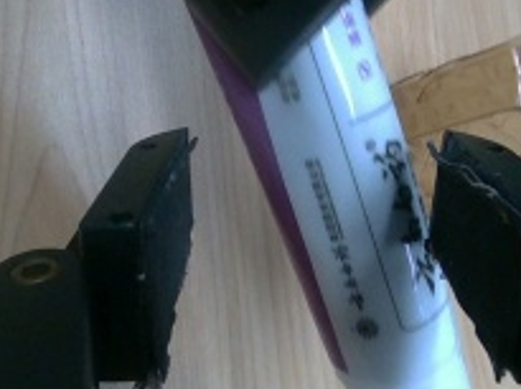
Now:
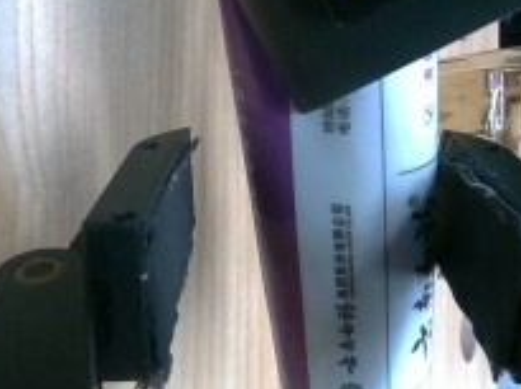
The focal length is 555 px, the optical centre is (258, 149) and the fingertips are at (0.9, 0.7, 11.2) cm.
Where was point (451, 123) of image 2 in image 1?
[471, 103]
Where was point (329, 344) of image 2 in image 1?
[336, 286]
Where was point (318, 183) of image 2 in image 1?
[290, 146]
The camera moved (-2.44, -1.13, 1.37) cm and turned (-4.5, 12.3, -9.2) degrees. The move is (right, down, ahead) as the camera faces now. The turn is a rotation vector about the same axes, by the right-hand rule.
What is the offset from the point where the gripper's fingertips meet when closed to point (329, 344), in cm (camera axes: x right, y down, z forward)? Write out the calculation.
In image 1: (336, 286)
Lens distortion: small
Without the rotation = (336, 286) rotated by (4.5, -12.3, 9.2) degrees = (197, 241)
Parallax in x = 197 − 329 = -132 px
Pixels from centre = 197 − 258 = -61 px
Depth = (focal length × move right − pixels from centre × move ahead) ÷ parallax = (555 × (-2.44) − (-61) × 1.37) ÷ (-132) = (-1354.2 − (-83.57)) ÷ (-132) = -1270.63 ÷ (-132) = 9.6 cm
Right of the camera = (x − centre x) × depth ÷ focal length = (329 − 258) × 9.6 ÷ 555 = 1.2 cm
Down from the camera = (y − centre y) × depth ÷ focal length = (344 − 149) × 9.6 ÷ 555 = 3.4 cm
Offset = (right, down, depth) − fingertips = (1.2, 3.4, 9.6) − (0.9, 0.7, 11.2) = (0.3, 2.7, -1.6) cm
Between the fingers? no
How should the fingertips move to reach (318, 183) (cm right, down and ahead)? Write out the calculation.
In image 1: (290, 146)
Lens distortion: small
Without the rotation = (290, 146) rotated by (4.5, -12.3, 9.2) degrees = (174, 98)
Parallax in x = 174 − 318 = -144 px
Pixels from centre = 174 − 258 = -84 px
Depth = (focal length × move right − pixels from centre × move ahead) ÷ parallax = (555 × (-2.44) − (-84) × 1.37) ÷ (-144) = (-1354.2 − (-115.08)) ÷ (-144) = -1239.12 ÷ (-144) = 8.6 cm
Right of the camera = (x − centre x) × depth ÷ focal length = (318 − 258) × 8.6 ÷ 555 = 0.9 cm
Down from the camera = (y − centre y) × depth ÷ focal length = (183 − 149) × 8.6 ÷ 555 = 0.5 cm
Offset = (right, down, depth) − fingertips = (0.9, 0.5, 8.6) − (0.9, 0.7, 11.2) = (0.0, -0.2, -2.6) cm
Between the fingers? yes
